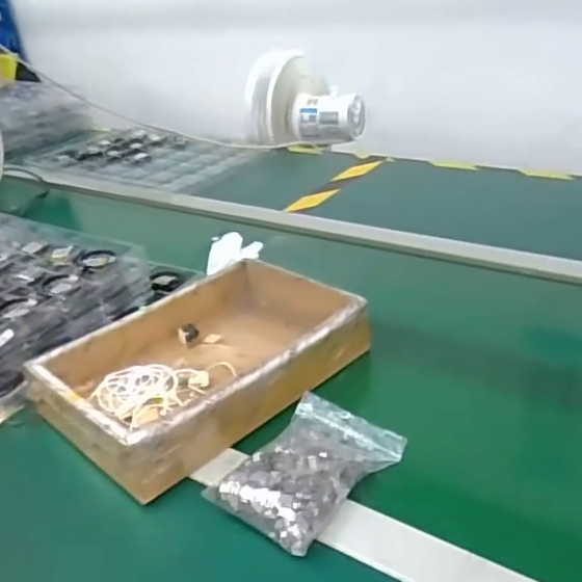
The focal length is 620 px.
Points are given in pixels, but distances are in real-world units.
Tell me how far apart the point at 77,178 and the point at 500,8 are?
47.28 inches

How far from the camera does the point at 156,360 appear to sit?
0.64 metres

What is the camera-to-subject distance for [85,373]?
0.60 m

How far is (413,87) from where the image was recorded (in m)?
1.89

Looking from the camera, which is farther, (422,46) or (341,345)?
(422,46)

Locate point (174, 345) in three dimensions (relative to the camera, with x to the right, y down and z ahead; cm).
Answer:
(-12.3, 5.8, 65.2)

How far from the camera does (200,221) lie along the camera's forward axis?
1.12 meters

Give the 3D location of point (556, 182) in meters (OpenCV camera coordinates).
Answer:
(0.450, -0.184, 1.049)

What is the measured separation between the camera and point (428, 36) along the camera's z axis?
1.80 metres

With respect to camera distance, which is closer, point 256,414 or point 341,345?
point 256,414

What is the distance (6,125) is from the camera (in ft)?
4.91

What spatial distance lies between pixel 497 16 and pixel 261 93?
0.73 meters

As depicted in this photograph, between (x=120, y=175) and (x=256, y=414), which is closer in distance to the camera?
(x=256, y=414)

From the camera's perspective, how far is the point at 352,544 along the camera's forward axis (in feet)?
1.40

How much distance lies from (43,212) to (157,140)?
15.26 inches

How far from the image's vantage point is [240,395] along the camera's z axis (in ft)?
1.65

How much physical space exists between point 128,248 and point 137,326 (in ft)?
0.51

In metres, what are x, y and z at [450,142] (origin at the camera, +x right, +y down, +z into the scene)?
(0.494, -0.458, 1.915)

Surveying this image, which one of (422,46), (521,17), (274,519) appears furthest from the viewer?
(422,46)

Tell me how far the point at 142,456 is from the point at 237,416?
0.09 m

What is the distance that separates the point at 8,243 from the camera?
34.00 inches

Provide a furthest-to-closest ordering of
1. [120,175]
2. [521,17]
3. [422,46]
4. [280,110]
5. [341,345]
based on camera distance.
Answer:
[422,46] → [521,17] → [280,110] → [120,175] → [341,345]

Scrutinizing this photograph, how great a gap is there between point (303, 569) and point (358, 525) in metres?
0.05
